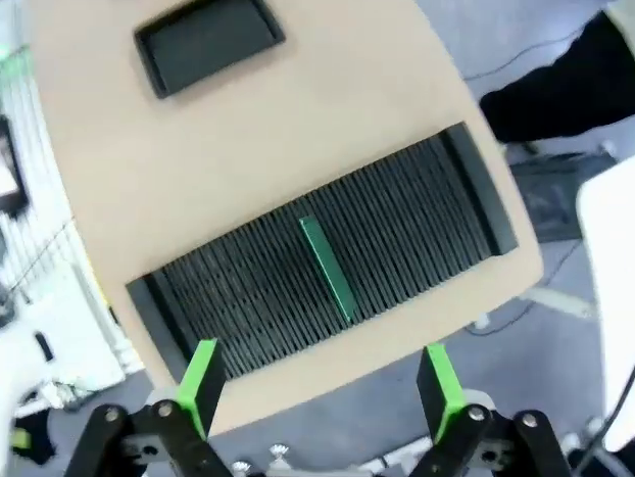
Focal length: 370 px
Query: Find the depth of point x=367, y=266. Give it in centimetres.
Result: 45.3 cm
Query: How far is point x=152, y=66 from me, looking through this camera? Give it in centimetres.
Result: 42.9 cm
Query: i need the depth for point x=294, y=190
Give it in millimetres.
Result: 470 mm
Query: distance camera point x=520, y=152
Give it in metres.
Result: 1.398 m
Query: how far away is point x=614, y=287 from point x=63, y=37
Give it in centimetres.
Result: 106.4 cm
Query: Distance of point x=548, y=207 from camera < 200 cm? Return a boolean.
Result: true
